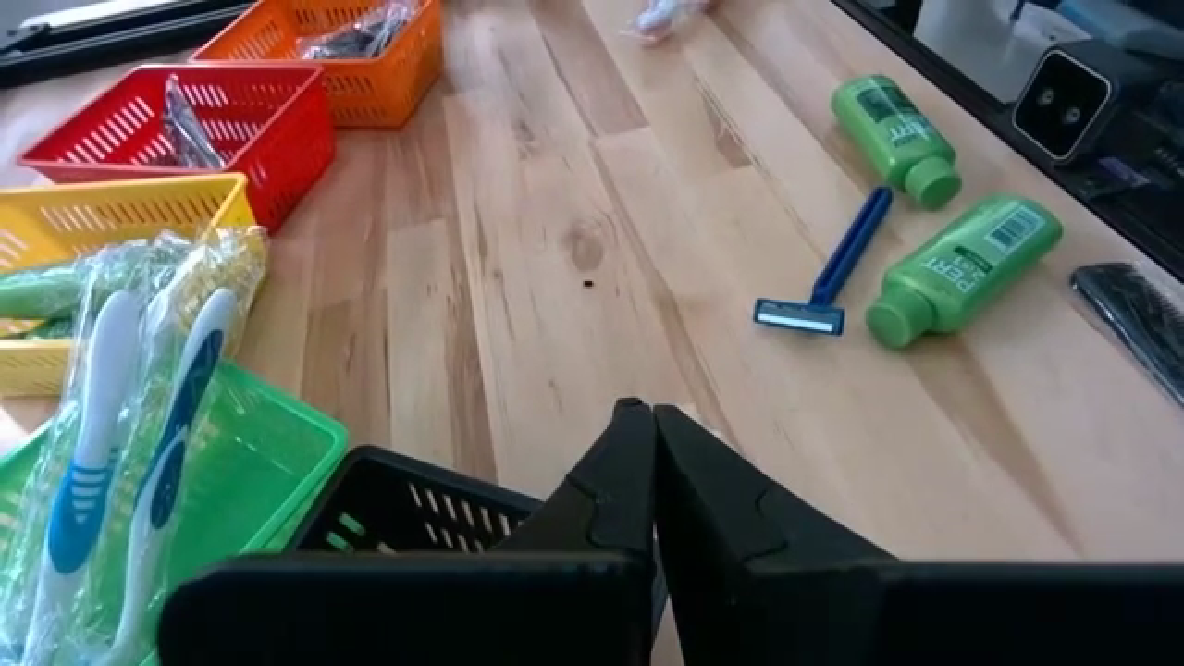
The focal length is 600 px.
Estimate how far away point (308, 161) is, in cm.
39.5
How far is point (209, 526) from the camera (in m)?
0.250
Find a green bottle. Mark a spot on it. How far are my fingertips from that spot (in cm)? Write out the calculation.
Where the fingertips would meet: pixel (650, 444), depth ~ 11.0 cm
Green bottle: pixel (992, 243), depth ~ 26.8 cm
Forward = object depth - fingertip depth = 26.8 - 11.0 = 15.8 cm
Right of the fingertips ~ 16.9 cm
Down from the fingertips ~ -6.3 cm
Straight-line distance = sqrt(forward**2 + right**2 + down**2) = sqrt(15.8**2 + 16.9**2 + (-6.3)**2) = 24.0 cm
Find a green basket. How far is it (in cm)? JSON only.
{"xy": [269, 444], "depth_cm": 26.1}
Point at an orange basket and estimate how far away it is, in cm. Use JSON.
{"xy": [376, 86], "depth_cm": 41.0}
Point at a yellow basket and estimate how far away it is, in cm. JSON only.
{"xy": [63, 221], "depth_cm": 34.5}
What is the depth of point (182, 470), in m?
0.214
